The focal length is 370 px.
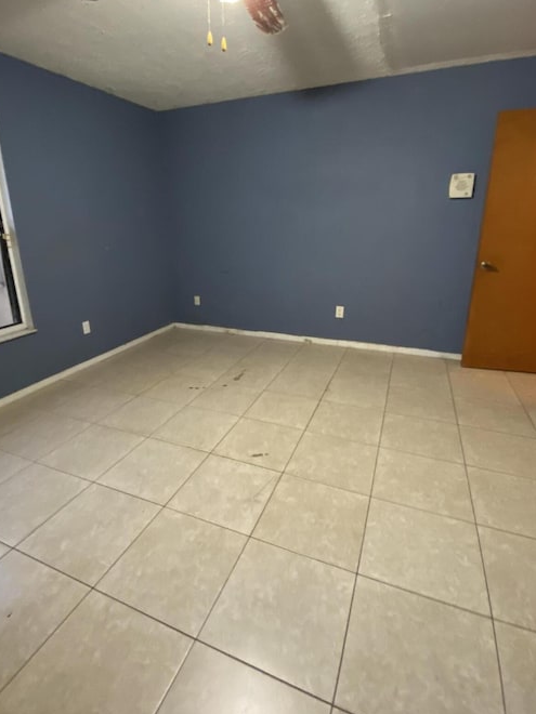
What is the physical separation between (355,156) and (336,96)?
0.53 m

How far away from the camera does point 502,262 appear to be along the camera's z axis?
116 inches

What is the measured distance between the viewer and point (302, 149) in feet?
10.8

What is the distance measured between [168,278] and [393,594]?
144 inches

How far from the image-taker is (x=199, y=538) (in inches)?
62.2

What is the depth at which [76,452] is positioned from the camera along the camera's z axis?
82.5 inches

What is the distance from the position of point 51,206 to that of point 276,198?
2005 mm

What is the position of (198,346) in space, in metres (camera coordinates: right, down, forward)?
(-0.74, -0.12, 3.80)

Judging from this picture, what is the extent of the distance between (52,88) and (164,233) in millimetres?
1649

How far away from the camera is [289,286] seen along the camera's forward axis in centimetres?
376

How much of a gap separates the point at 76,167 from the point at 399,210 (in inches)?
110

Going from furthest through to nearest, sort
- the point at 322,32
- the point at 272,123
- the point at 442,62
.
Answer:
1. the point at 272,123
2. the point at 442,62
3. the point at 322,32

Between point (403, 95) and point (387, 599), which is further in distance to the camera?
point (403, 95)

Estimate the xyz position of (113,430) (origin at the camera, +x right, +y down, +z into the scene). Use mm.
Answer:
(-998, 457, 2320)

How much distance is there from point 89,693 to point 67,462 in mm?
1175

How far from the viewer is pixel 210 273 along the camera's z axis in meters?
4.06

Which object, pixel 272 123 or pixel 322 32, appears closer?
pixel 322 32

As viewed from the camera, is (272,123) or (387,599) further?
(272,123)

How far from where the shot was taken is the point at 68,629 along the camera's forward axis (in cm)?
123

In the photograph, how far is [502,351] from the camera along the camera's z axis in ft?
10.4

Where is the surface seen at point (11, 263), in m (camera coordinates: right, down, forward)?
(-1.91, -0.70, 2.56)

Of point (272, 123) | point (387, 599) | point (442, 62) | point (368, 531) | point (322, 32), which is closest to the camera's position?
point (387, 599)

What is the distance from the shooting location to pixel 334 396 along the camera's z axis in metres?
2.77
